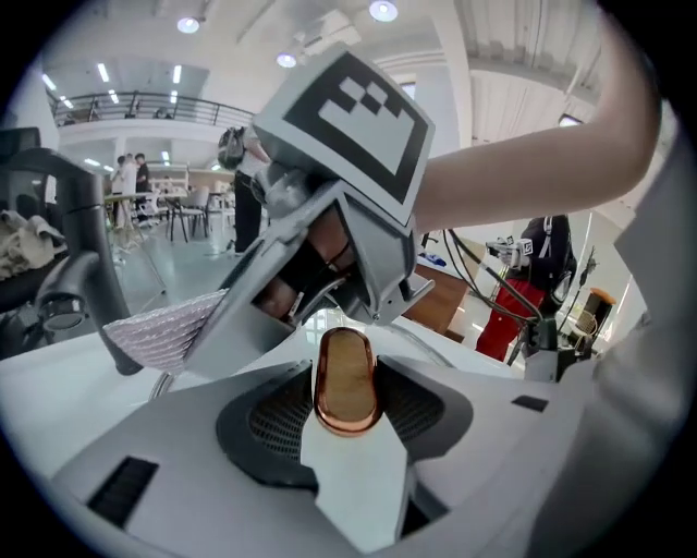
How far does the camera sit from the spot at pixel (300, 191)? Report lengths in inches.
about 3.0 in
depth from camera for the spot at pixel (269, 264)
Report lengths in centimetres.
about 7.1 cm
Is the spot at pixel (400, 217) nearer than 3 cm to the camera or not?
no
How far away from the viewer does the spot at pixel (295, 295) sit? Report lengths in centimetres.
about 8.9 cm
